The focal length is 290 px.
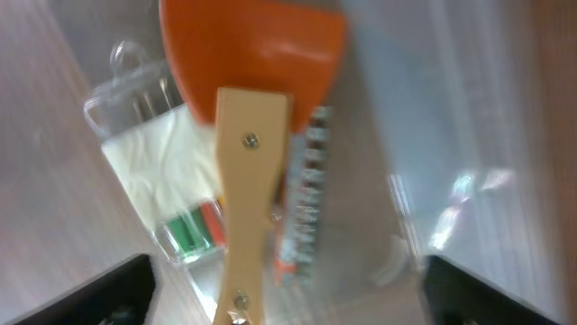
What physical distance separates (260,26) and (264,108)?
1.72 inches

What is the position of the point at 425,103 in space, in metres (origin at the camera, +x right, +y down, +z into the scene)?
(0.089, -0.037, 0.186)

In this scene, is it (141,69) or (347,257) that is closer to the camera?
(141,69)

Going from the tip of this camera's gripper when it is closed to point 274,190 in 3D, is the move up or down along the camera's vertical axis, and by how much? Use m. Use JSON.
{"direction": "up", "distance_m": 0.020}

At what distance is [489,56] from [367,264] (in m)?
0.159

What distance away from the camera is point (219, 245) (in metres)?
0.178

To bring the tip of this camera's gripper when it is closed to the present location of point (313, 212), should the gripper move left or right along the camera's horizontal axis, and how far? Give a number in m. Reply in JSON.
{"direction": "right", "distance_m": 0.019}

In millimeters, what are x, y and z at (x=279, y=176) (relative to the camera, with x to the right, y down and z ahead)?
(-3, 8, 149)

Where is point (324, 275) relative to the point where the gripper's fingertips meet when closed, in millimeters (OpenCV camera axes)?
(28, 49, 120)

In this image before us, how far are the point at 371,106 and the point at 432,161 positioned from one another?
0.185 ft

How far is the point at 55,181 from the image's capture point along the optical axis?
0.192 metres

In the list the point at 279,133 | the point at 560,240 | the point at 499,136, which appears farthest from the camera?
the point at 560,240

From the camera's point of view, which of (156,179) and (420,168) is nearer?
(156,179)

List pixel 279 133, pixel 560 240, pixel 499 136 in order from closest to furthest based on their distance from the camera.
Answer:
pixel 279 133, pixel 499 136, pixel 560 240

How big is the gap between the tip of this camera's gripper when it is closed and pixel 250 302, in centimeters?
6.4

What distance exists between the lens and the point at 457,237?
0.690ft

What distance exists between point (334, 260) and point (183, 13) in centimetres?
18.1

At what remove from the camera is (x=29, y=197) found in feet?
0.638

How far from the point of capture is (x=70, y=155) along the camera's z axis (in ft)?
0.618

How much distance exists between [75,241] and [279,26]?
0.652ft

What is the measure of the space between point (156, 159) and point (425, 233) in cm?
18.4

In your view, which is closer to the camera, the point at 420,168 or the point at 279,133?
the point at 279,133

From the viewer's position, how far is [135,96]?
180 millimetres

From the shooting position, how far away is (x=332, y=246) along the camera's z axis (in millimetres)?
209

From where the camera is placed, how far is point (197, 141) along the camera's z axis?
5.99 inches

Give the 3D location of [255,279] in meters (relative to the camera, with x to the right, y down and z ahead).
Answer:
(-0.015, 0.059, 0.145)

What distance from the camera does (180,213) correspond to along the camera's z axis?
0.527ft
